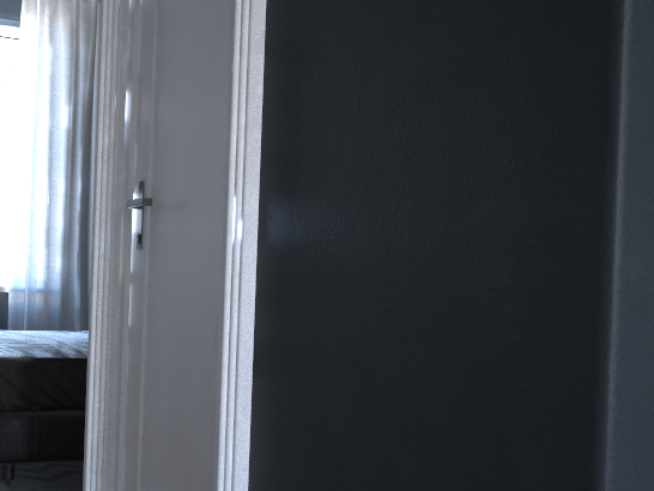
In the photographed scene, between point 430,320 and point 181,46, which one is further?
point 181,46

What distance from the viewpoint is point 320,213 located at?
89.4 inches

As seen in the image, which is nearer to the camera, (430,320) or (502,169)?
(502,169)

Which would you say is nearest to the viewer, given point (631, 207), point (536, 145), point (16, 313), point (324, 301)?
point (631, 207)

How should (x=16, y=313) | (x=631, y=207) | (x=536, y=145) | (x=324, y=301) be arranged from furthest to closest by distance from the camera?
(x=16, y=313), (x=324, y=301), (x=536, y=145), (x=631, y=207)

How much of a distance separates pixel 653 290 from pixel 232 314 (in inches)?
44.3

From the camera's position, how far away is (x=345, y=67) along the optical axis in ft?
7.28

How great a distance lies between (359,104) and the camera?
2.17 m

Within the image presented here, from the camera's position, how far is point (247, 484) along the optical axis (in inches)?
97.7

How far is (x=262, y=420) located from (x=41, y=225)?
15.7 feet

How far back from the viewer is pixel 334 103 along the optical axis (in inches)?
88.5

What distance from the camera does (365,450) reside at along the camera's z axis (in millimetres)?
2073

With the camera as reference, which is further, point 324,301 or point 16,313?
point 16,313

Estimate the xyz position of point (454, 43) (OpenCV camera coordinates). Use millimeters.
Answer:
(221, -353, 1916)

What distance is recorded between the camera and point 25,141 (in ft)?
22.3

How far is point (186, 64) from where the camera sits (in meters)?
3.00

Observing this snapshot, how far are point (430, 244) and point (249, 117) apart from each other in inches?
29.2

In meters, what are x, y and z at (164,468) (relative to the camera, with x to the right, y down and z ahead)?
(-0.46, 0.64, 2.99)

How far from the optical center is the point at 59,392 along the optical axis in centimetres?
414

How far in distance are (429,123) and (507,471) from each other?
638 millimetres

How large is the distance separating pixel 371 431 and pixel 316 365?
0.24 meters

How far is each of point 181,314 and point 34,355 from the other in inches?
57.4

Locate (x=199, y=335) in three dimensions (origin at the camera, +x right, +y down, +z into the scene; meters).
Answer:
(-0.34, 0.24, 2.83)
